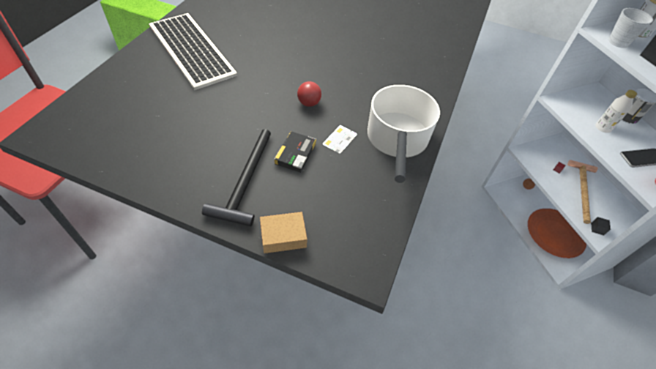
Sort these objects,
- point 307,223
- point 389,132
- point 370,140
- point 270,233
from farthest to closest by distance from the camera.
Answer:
point 370,140
point 389,132
point 307,223
point 270,233

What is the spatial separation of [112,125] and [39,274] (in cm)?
97.7

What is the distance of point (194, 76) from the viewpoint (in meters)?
1.158

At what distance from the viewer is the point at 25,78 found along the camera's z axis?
2318 mm

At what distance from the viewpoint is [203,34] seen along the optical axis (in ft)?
4.224

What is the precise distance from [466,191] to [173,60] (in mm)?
1458

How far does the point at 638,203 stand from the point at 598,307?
0.453 meters

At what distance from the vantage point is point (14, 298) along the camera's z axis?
61.64 inches

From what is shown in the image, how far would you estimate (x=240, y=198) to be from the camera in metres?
0.913

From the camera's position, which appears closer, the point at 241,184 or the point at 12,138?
the point at 241,184

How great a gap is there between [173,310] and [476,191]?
1478mm

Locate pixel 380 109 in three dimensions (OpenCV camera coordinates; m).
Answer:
(0.142, -0.204, 1.110)

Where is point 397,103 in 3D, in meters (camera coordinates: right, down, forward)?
(0.190, -0.220, 1.114)

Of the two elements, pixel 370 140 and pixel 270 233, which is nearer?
pixel 270 233

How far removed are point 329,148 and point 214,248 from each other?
92.9 cm

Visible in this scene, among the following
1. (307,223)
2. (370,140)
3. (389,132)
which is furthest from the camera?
(370,140)

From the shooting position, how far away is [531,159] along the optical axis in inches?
69.45

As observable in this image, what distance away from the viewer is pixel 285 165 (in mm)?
990

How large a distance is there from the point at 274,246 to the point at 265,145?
29.1 cm

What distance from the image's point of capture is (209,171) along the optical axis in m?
0.976

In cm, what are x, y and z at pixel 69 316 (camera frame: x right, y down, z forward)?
(-97.2, 49.6, 153.7)

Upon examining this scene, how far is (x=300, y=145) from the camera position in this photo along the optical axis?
1.019 m
